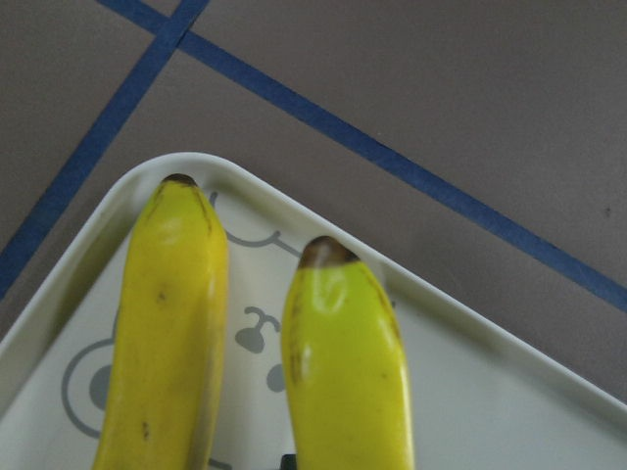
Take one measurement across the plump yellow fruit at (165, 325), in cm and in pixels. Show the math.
Real size: about 3.3 cm
Edges: (117, 318), (224, 335)
Size in the image = sqrt((224 - 117)^2 + (335 - 318)^2) = 108 px
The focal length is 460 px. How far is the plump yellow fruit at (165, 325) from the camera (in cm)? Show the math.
Depth = focal length * real size / size in the image = 460 * 3.3 / 108 = 14.1 cm
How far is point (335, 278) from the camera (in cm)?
12.5
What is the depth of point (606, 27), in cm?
22.0
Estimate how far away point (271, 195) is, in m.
0.179
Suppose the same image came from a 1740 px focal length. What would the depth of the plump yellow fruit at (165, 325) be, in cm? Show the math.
Depth = focal length * real size / size in the image = 1740 * 3.3 / 108 = 53.2 cm
